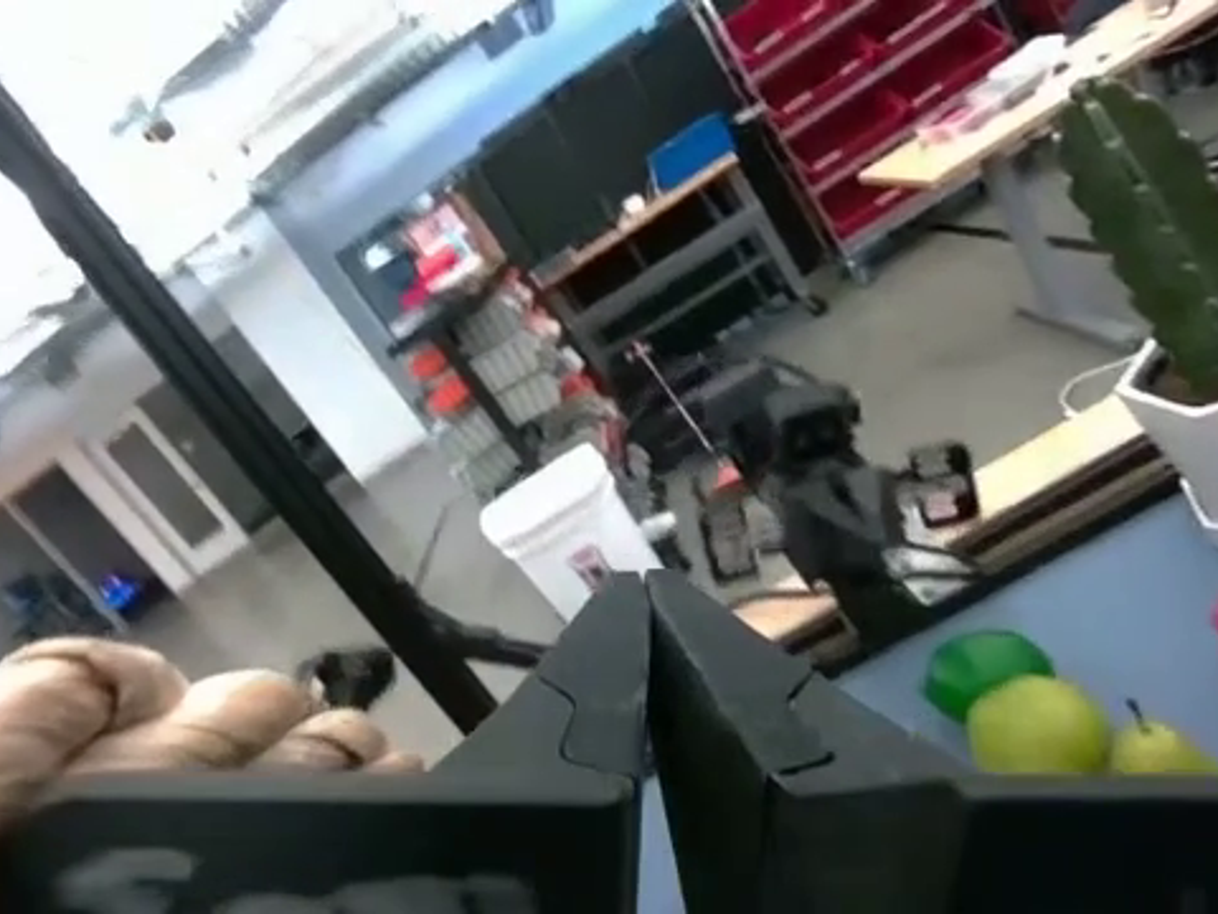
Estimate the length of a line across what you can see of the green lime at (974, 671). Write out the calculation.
Physical span ~ 8.0 cm
Endpoints: (926, 697), (1029, 643)
Span in pixels = sqrt((1029 - 926)**2 + (697 - 643)**2) = 116 px
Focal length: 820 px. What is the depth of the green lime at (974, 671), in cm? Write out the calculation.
Depth = focal length * physical span / span in pixels = 820 * 8.0 / 116 = 56.6 cm
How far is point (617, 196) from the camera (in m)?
4.48
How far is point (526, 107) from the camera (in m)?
4.71
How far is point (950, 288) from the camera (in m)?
3.64
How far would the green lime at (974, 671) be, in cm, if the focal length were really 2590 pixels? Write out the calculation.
Depth = focal length * physical span / span in pixels = 2590 * 8.0 / 116 = 178.6 cm
